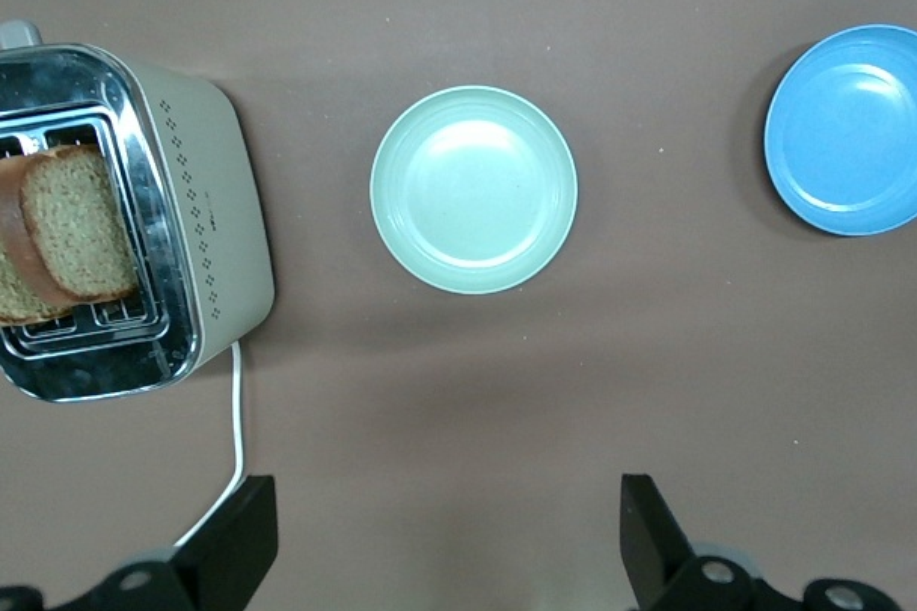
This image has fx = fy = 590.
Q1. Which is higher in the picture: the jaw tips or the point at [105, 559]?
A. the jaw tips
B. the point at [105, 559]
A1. A.

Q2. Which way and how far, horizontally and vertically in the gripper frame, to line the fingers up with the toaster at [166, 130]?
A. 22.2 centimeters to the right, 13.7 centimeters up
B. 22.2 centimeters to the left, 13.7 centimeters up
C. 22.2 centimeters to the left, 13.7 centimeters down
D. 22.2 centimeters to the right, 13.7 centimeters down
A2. B.

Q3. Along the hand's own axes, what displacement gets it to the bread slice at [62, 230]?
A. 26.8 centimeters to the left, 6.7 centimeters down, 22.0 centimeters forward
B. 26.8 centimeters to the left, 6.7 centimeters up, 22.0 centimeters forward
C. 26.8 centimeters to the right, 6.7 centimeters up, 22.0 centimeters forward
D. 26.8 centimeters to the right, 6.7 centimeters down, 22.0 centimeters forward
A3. B.

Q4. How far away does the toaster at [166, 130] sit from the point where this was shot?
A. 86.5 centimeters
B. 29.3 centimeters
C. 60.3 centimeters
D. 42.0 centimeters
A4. D.

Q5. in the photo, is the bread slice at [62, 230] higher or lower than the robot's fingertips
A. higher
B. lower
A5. A.

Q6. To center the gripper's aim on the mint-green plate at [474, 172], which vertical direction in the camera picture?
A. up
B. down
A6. A.

